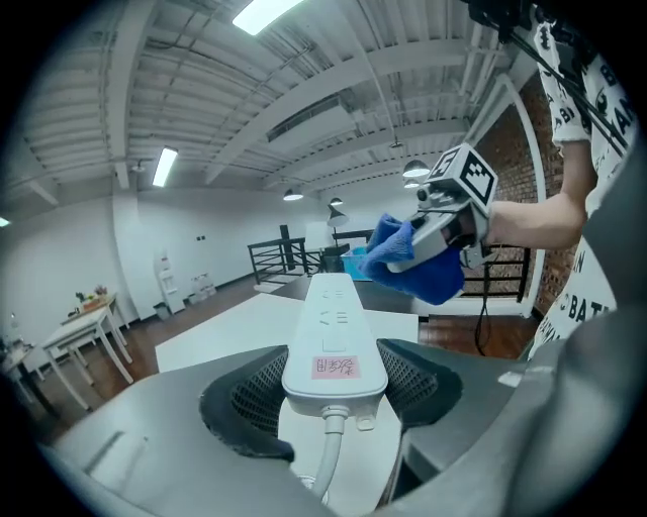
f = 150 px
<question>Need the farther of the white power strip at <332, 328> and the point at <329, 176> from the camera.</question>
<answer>point at <329, 176></answer>
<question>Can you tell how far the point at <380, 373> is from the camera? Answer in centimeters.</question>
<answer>7.6</answer>
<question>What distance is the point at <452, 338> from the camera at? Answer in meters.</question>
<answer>0.982</answer>
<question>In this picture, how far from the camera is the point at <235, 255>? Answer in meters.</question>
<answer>3.831</answer>
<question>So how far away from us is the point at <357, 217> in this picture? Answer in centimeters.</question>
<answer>532.5</answer>
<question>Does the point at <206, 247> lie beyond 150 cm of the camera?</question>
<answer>yep</answer>
